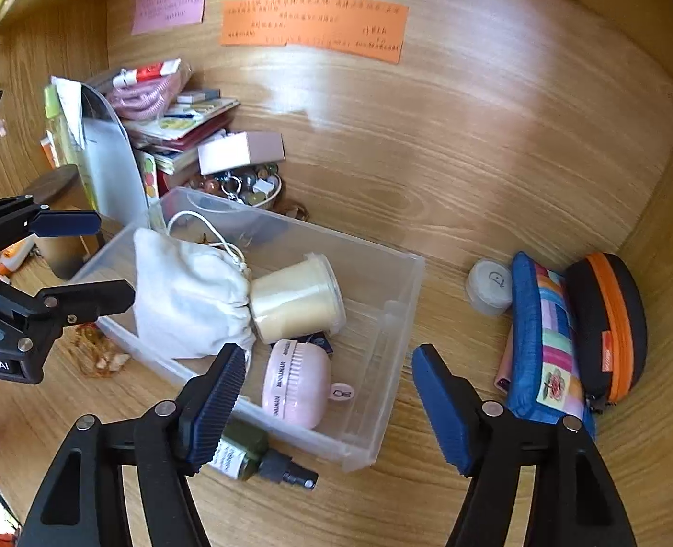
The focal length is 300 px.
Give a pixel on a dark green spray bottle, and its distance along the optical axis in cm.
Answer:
[260, 459], 15.7 cm

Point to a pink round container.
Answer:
[295,383]

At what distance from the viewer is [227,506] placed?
149 millimetres

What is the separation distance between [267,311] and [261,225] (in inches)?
3.69

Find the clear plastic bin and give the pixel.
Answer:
(393, 320)

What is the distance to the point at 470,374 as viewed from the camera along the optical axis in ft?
0.826

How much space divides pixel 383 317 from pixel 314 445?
0.510 ft

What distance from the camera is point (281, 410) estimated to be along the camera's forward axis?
0.160m

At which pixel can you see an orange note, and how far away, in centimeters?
(312, 29), 22.0 centimeters

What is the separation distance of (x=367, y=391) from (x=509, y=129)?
27.5 cm

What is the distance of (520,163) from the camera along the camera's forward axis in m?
0.241

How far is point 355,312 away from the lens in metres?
0.282

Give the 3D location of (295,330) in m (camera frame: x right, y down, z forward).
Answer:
(-0.030, 0.042, 0.216)

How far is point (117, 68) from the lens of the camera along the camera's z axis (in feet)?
0.950

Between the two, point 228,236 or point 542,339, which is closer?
point 542,339

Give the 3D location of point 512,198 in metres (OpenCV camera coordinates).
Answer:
(0.188, -0.080, 0.268)

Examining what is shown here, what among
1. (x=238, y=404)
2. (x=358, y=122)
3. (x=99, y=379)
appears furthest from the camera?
(x=358, y=122)

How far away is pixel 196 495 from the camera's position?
14.9 cm

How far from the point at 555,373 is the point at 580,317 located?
0.212ft

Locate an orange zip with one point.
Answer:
(614, 326)

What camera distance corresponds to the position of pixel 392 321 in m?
0.259

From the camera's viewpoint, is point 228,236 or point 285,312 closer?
point 285,312

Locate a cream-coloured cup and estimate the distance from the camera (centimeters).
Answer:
(297, 302), 21.1 centimeters
